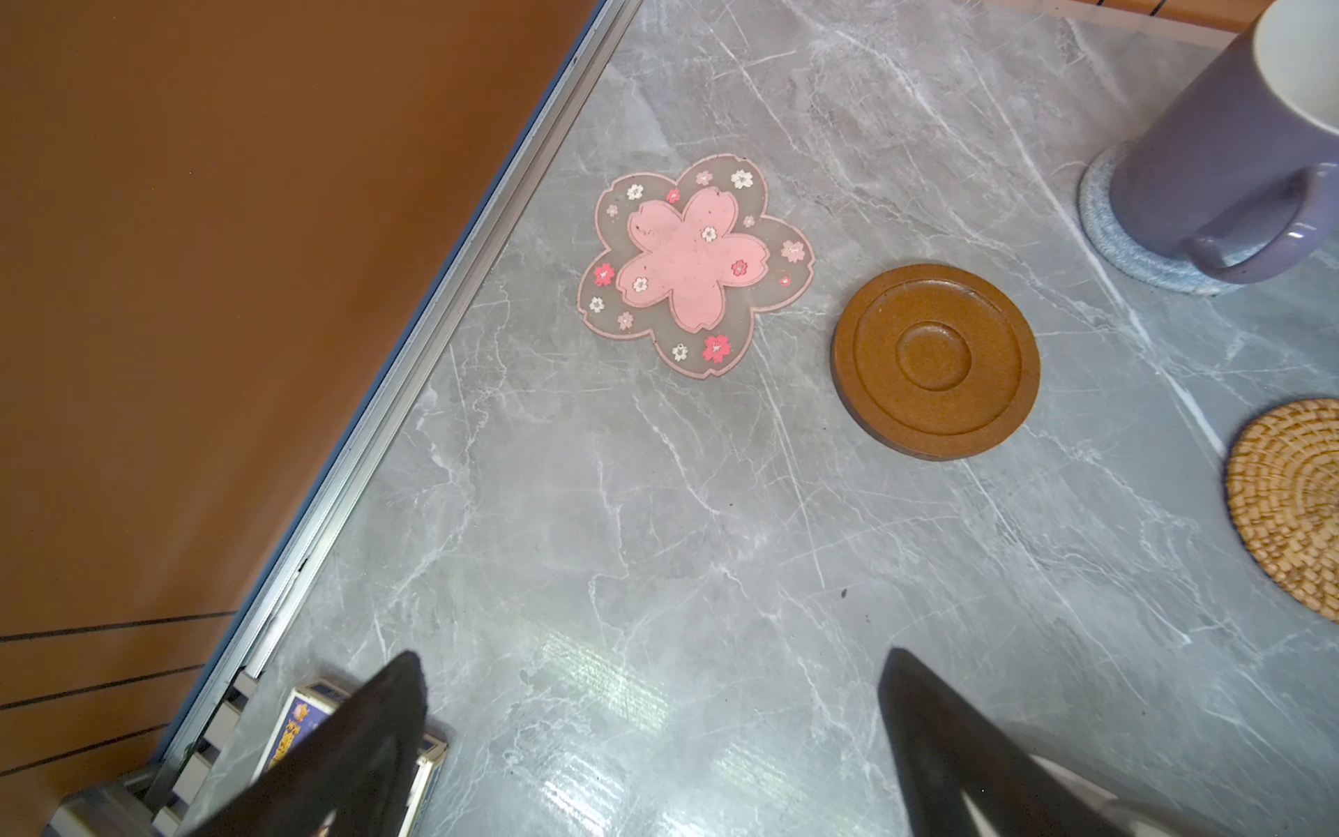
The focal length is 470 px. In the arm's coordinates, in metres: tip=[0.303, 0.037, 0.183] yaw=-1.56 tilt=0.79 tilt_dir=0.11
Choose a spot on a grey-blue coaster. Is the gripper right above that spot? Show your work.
Grey-blue coaster: pixel (1174, 274)
Going straight down, the gripper lands at: (681, 615)
Offset right in the image ~ 0.287 m
Offset up in the image ~ 0.168 m
Image right, in the arm's axes = (cos(yaw), sin(yaw)) = (cos(-1.56), sin(-1.56)) = (0.011, -1.000)
Image up, in the arm's axes = (-sin(yaw), cos(yaw)) = (1.000, 0.011)
Move = offset right * image right + offset up * image up = 0.287 * (0.011, -1.000) + 0.168 * (1.000, 0.011) = (0.171, -0.285) m
Goal = tip + move = (0.303, 0.037) + (0.171, -0.285) = (0.474, -0.248) m
Distance to move = sqrt(0.171**2 + (-0.285)**2) = 0.332 m
Lined up (within 0.02 m)? 0.332 >= 0.02, so no
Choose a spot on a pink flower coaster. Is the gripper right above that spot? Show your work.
Pink flower coaster: pixel (699, 263)
Going straight down, the gripper lands at: (681, 615)
Offset right in the image ~ 0.018 m
Offset up in the image ~ 0.203 m
Image right, in the arm's axes = (cos(yaw), sin(yaw)) = (cos(-1.56), sin(-1.56)) = (0.011, -1.000)
Image up, in the arm's axes = (-sin(yaw), cos(yaw)) = (1.000, 0.011)
Move = offset right * image right + offset up * image up = 0.018 * (0.011, -1.000) + 0.203 * (1.000, 0.011) = (0.203, -0.016) m
Goal = tip + move = (0.303, 0.037) + (0.203, -0.016) = (0.506, 0.021) m
Distance to move = sqrt(0.203**2 + (-0.016)**2) = 0.204 m
Lined up (within 0.02 m)? 0.204 >= 0.02, so no
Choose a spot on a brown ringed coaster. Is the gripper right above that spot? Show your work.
Brown ringed coaster: pixel (936, 361)
Going straight down, the gripper lands at: (681, 615)
Offset right in the image ~ 0.152 m
Offset up in the image ~ 0.127 m
Image right, in the arm's axes = (cos(yaw), sin(yaw)) = (cos(-1.56), sin(-1.56)) = (0.011, -1.000)
Image up, in the arm's axes = (-sin(yaw), cos(yaw)) = (1.000, 0.011)
Move = offset right * image right + offset up * image up = 0.152 * (0.011, -1.000) + 0.127 * (1.000, 0.011) = (0.129, -0.151) m
Goal = tip + move = (0.303, 0.037) + (0.129, -0.151) = (0.432, -0.114) m
Distance to move = sqrt(0.129**2 + (-0.151)**2) = 0.199 m
Lined up (within 0.02 m)? 0.199 >= 0.02, so no
